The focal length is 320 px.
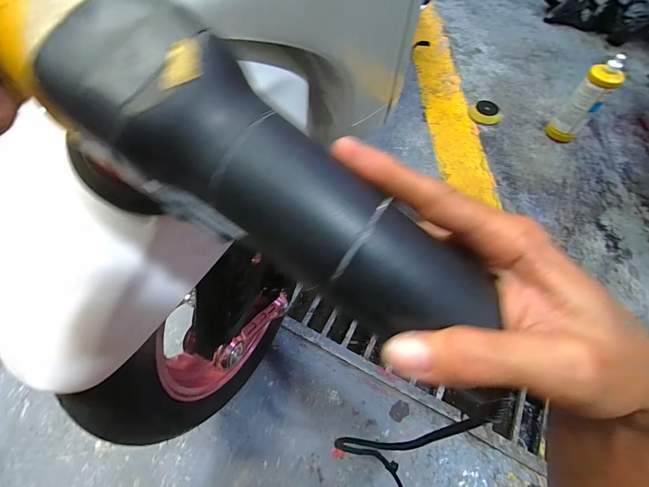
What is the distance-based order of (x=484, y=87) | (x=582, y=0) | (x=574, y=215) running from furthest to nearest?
(x=582, y=0)
(x=484, y=87)
(x=574, y=215)

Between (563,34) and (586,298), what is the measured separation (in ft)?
5.624

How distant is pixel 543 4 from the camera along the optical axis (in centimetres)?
138.4

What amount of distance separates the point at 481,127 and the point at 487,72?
308mm

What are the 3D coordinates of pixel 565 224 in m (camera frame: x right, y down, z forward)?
(0.624, -0.048, 0.824)

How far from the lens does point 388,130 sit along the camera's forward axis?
3.327 feet

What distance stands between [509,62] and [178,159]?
4.860ft

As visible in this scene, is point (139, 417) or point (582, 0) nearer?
point (139, 417)

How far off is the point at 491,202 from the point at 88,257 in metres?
0.921

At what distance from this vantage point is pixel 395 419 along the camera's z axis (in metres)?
0.619

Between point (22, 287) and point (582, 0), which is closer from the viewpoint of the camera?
point (22, 287)

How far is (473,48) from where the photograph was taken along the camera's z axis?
1259mm

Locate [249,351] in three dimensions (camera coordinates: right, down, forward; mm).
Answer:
(-137, 197, 582)

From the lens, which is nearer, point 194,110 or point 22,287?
point 194,110

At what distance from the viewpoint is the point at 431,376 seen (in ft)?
0.404

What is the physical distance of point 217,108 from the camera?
114mm

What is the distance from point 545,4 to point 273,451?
6.362 ft

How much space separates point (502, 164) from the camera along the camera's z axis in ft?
3.137

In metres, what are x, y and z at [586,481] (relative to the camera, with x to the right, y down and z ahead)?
(0.168, 0.152, 0.204)

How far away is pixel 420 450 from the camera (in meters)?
0.591

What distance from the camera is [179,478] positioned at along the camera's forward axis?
0.567 meters

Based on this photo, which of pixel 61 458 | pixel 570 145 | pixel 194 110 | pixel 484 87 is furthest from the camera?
pixel 484 87

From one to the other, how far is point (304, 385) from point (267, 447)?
0.416ft
